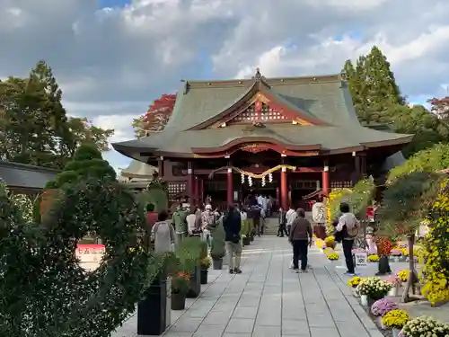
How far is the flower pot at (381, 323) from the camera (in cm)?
727.5
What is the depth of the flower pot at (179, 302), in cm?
850.8
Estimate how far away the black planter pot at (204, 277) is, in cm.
1119.5
